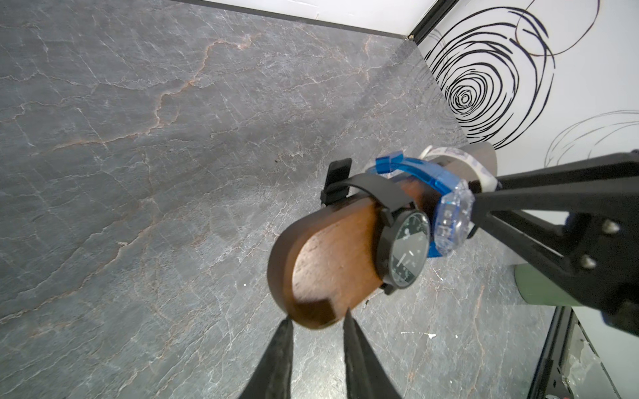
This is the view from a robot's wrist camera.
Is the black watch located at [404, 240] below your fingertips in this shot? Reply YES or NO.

NO

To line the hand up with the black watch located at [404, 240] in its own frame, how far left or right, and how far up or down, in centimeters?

4.4cm to the right; 2.1cm up

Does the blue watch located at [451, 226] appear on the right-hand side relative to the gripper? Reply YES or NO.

YES

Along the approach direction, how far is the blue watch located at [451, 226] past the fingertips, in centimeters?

4.7cm

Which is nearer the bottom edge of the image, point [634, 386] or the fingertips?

point [634, 386]

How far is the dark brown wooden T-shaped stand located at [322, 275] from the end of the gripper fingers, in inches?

0.8in

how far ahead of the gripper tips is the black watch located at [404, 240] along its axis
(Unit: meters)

0.029m

